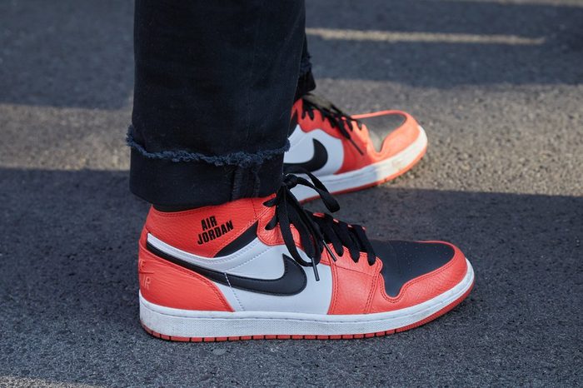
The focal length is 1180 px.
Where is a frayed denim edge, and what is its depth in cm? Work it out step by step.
Position in the image: (207, 159)
Edge pixels: (127, 146), (287, 149)
Apparent size = sqrt((287 - 127)**2 + (149 - 146)**2) = 160 px
Actual size ~ 13.4 cm
Distance = focal length * actual size / apparent size = 1180 * 13.4 / 160 = 98.8 cm
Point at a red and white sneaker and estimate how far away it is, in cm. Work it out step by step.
Position in the image: (288, 275)
Edge pixels: (138, 267), (473, 280)
Apparent size = sqrt((473 - 138)**2 + (280 - 267)**2) = 335 px
Actual size ~ 30.5 cm
Distance = focal length * actual size / apparent size = 1180 * 30.5 / 335 = 107.4 cm
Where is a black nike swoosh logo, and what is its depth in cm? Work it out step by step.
Position in the image: (247, 284)
Edge pixels: (147, 249), (306, 284)
Apparent size = sqrt((306 - 147)**2 + (284 - 249)**2) = 163 px
Actual size ~ 14.7 cm
Distance = focal length * actual size / apparent size = 1180 * 14.7 / 163 = 106.4 cm
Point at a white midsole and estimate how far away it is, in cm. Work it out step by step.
Position in the image: (290, 320)
Edge pixels: (145, 325), (470, 287)
Apparent size = sqrt((470 - 145)**2 + (325 - 287)**2) = 327 px
Actual size ~ 29.9 cm
Distance = focal length * actual size / apparent size = 1180 * 29.9 / 327 = 107.9 cm
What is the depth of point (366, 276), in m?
1.09
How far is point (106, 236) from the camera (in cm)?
127.9
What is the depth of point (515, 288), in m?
1.16
